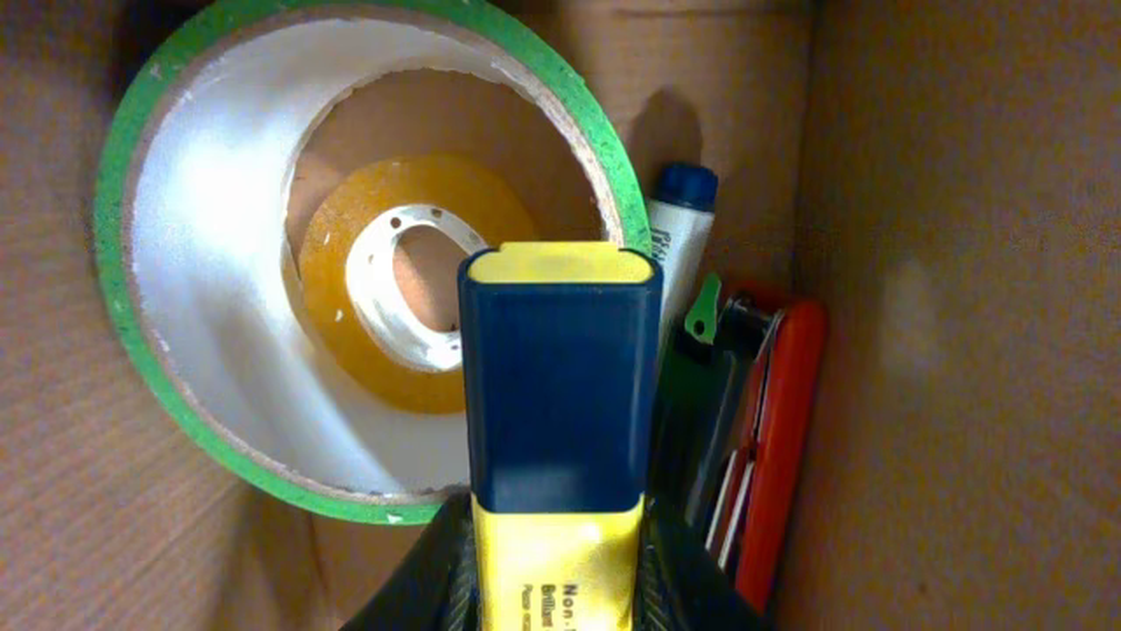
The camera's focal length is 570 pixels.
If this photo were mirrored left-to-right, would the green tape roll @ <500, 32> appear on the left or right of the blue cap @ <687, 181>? right
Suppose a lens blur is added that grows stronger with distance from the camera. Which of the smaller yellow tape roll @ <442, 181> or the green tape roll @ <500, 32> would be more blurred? the smaller yellow tape roll
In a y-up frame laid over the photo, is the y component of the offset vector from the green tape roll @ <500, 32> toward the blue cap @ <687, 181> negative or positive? negative
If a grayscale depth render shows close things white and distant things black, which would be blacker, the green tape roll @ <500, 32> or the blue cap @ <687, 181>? the blue cap
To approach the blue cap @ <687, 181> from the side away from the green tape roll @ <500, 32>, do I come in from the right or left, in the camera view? right
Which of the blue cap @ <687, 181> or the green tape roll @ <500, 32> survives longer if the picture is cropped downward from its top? the blue cap
